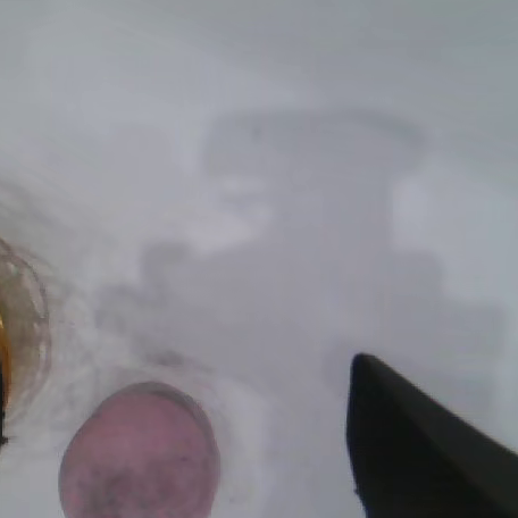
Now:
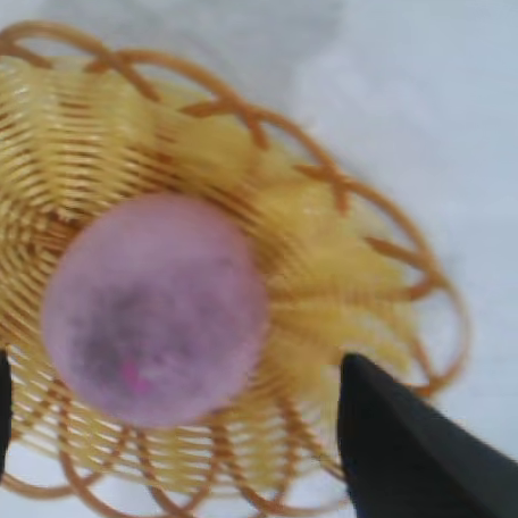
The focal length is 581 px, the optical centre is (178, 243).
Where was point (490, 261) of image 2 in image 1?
[100, 284]
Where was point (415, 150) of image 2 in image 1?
[27, 217]
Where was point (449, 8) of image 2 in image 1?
[18, 127]
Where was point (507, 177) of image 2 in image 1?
[90, 224]
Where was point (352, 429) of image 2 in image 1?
on the gripper
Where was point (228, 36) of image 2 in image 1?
out of view
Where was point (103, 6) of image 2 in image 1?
out of view
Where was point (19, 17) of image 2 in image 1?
out of view
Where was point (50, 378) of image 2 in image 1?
out of view
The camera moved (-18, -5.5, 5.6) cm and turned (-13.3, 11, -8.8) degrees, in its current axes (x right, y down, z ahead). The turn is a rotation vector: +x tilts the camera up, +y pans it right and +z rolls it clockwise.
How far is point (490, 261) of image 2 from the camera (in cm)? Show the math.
Match in image 1: (100, 284)
Lens distortion: small
With the camera's turn undone = (100, 284) rotated by (13.3, -11, 8.8) degrees = (-15, 125)
Shift in x = -15 - 490 = -505 px
Pixels from centre = -15 - 178 = -193 px
Depth = (focal length × move right - pixels from centre × move ahead) / shift = (581 × (-18) - (-193) × 5.6) / (-505) = (-10458 - (-1080.8)) / (-505) = -9377.2 / (-505) = 18.6 cm
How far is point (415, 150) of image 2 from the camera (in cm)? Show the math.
Match in image 1: (27, 217)
Lens distortion: small
With the camera's turn undone = (27, 217) rotated by (13.3, -11, 8.8) degrees = (-92, 35)
Shift in x = -92 - 415 = -507 px
Pixels from centre = -92 - 178 = -270 px
Depth = (focal length × move right - pixels from centre × move ahead) / shift = (581 × (-18) - (-270) × 5.6) / (-507) = (-10458 - (-1512)) / (-507) = -8946 / (-507) = 17.6 cm
